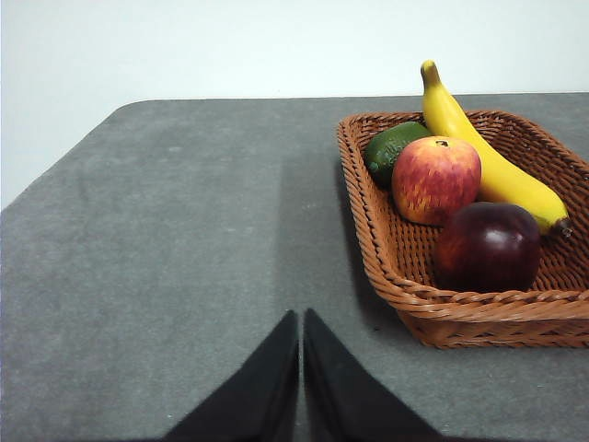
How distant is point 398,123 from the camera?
440 millimetres

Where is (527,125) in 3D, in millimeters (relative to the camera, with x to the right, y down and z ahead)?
(221, -94, 410)

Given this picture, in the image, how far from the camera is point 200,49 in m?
0.655

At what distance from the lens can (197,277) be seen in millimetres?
317

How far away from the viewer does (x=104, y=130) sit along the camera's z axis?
0.588 metres

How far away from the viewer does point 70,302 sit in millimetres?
295

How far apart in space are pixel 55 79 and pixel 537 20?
0.765m

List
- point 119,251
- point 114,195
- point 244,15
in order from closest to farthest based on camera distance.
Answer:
point 119,251 → point 114,195 → point 244,15

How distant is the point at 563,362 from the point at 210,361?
0.212m

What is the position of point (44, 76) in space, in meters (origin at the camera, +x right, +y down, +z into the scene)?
(-0.408, -0.230, 0.667)

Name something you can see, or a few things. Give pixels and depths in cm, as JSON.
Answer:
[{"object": "dark maroon plum", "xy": [488, 248], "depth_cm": 25.1}, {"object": "yellow banana", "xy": [488, 161], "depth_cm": 36.2}, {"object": "red-orange fruit", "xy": [435, 180], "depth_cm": 31.9}, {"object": "green fruit", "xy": [391, 149], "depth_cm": 38.2}, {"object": "brown wicker basket", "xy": [405, 286], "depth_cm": 21.6}]

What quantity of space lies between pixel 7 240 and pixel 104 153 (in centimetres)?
18.6

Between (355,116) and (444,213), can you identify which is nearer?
(444,213)

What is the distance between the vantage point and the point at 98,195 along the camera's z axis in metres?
0.426

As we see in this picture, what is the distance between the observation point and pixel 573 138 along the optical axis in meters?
0.544

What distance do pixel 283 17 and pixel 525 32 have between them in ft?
1.252

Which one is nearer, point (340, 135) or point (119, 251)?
point (119, 251)

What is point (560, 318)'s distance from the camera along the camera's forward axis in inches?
8.09
